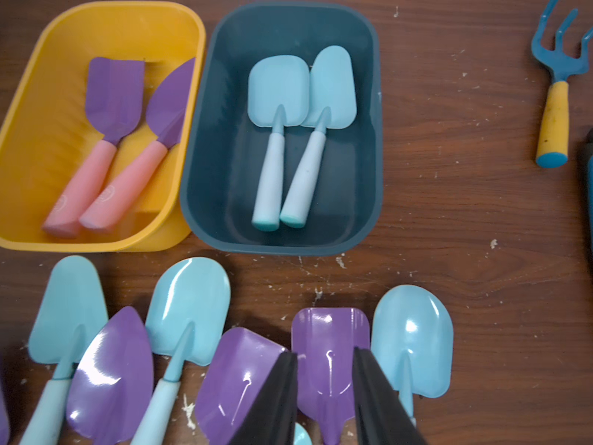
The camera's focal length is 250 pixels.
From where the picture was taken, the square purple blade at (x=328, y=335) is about 22.5 centimeters away.
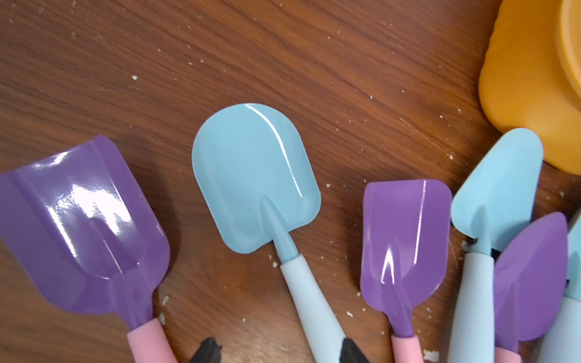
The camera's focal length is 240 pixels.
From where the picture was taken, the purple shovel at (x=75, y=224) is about 12.6 centimeters away.
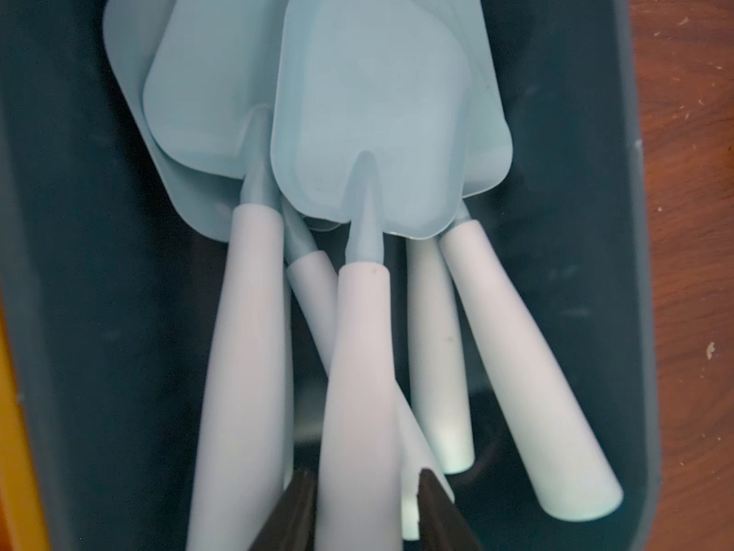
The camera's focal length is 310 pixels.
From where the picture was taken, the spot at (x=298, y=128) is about 11.1 centimeters away.
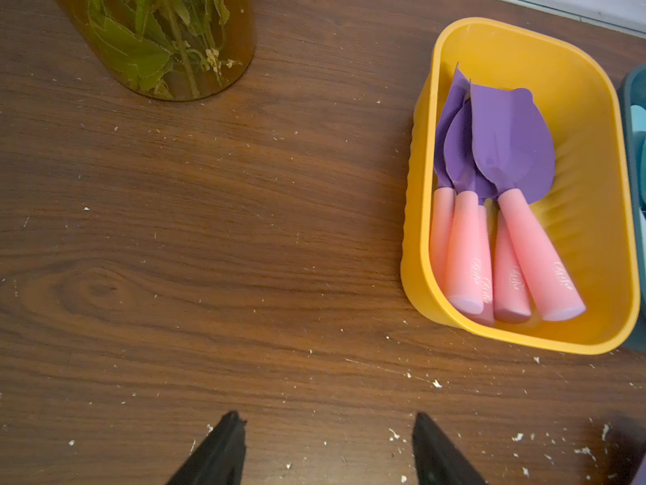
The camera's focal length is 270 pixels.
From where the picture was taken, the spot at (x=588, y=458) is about 21.9 centimeters away.
